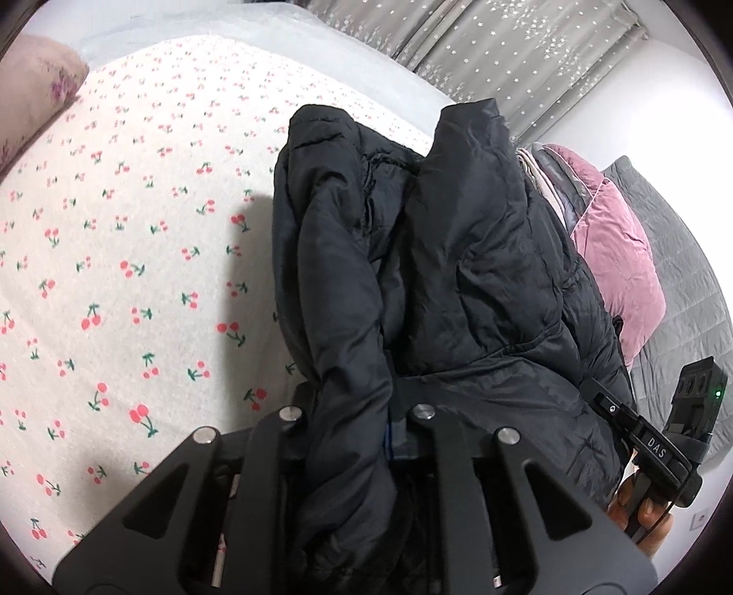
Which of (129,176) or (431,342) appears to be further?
(129,176)

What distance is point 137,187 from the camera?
18.0 centimetres

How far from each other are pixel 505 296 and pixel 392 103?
2.182 feet

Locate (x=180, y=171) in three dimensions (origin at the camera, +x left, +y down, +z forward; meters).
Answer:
(0.169, -0.113, 0.211)

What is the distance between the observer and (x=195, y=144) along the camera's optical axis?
0.235m

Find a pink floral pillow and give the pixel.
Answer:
[32,96]

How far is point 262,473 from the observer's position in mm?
54

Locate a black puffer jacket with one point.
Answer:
(458, 256)

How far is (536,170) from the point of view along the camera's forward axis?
3.665 ft

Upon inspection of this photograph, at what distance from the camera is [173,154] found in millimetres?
214

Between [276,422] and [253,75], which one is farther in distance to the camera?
[253,75]

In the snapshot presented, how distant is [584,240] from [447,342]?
35.13 inches

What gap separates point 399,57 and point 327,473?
2686 millimetres

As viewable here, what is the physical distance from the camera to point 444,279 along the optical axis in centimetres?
14.7

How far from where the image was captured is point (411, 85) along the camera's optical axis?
0.865m

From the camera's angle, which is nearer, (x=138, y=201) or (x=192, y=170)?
(x=138, y=201)

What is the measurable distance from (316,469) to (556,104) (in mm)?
3169

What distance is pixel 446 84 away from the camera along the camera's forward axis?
1945mm

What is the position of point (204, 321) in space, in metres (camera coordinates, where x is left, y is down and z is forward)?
(0.102, 0.021, 0.166)
